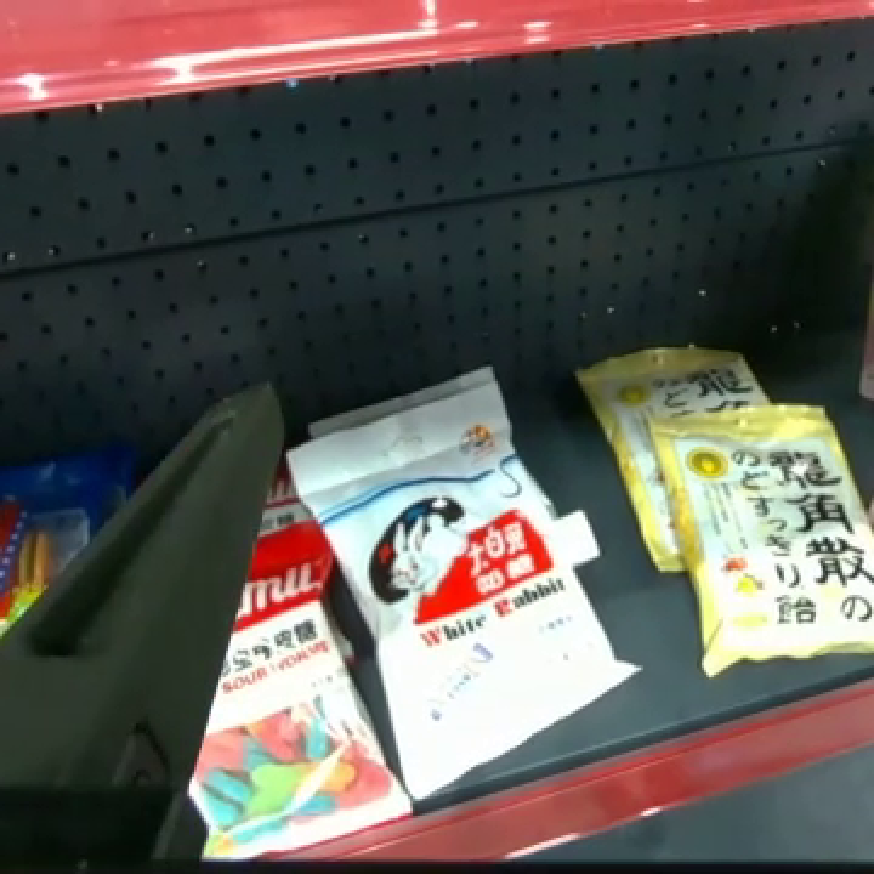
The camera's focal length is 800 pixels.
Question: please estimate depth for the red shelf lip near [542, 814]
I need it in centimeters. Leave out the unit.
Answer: 42.5

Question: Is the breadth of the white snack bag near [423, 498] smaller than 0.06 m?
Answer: No

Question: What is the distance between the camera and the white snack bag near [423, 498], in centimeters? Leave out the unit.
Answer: 48.0

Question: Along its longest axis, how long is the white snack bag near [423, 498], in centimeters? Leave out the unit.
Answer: 20.9

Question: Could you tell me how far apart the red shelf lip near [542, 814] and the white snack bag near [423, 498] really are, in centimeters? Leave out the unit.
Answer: 18.9

